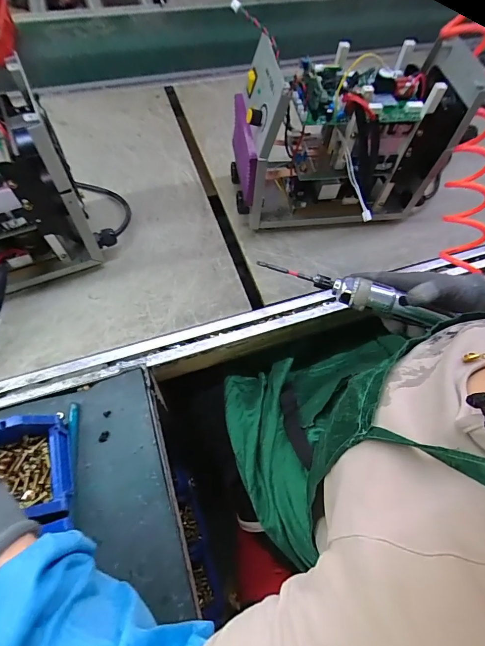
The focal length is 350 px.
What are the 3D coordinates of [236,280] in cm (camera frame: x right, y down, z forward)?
(-0.9, -6.9, 55.4)

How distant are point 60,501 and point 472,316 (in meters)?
0.441

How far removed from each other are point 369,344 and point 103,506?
488 mm

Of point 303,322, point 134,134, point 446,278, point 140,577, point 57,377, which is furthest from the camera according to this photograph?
point 134,134

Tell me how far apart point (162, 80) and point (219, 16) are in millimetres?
239

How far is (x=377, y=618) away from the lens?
147mm

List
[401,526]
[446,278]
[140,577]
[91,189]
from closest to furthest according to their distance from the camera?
[401,526]
[140,577]
[446,278]
[91,189]

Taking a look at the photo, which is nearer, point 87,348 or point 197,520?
point 87,348

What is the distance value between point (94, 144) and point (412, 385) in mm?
698

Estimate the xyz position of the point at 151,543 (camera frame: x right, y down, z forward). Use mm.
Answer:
(-98, 237, 383)

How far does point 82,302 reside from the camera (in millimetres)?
523

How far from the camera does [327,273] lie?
0.577m

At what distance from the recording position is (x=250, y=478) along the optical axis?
0.471 metres

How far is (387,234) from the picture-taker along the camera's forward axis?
2.011 feet

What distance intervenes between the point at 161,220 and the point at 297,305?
27.7 cm

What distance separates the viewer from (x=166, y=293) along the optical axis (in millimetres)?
538

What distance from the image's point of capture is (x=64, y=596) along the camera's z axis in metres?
0.251

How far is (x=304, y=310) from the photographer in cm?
54.4

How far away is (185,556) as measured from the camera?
384 millimetres

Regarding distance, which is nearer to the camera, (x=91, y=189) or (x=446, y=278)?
(x=446, y=278)

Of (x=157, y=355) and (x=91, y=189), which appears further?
(x=91, y=189)

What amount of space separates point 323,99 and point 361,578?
0.490 m

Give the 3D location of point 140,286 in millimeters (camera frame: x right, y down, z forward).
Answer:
(-158, -58, 540)
